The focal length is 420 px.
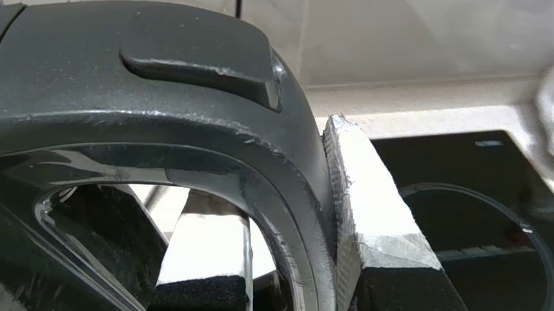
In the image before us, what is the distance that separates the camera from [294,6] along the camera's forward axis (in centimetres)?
47.7

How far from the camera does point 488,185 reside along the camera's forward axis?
545mm

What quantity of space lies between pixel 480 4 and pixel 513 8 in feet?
0.164

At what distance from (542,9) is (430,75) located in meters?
0.152

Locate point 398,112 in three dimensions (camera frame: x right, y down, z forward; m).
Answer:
(0.172, -0.061, 0.613)

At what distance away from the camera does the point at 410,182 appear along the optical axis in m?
0.539

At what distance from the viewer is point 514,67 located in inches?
24.28

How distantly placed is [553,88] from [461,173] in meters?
0.191

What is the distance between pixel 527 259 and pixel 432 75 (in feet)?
0.853

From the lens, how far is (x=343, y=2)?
0.487 metres

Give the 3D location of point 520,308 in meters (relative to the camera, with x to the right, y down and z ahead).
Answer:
(0.241, 0.153, 0.432)

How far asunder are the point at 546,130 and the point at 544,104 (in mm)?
35

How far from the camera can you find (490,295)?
0.439 meters

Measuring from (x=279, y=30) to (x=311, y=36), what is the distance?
4.1 centimetres

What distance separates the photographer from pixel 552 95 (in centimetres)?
60.1

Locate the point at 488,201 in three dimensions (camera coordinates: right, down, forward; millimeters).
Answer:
(255, 56, 526)

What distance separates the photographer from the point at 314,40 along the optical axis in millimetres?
515

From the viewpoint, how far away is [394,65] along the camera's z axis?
567 mm
